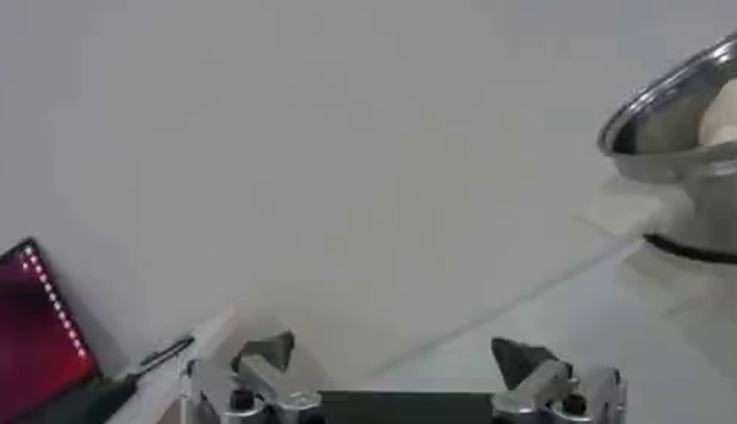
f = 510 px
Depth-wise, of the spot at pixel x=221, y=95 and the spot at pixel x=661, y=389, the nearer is the spot at pixel x=661, y=389.
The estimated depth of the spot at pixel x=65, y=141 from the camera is 30 inches.
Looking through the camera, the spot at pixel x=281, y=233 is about 30 inches away.
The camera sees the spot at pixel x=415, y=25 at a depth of 26 inches.
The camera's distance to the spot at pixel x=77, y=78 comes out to 29 inches.
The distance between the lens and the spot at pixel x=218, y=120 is 29 inches.
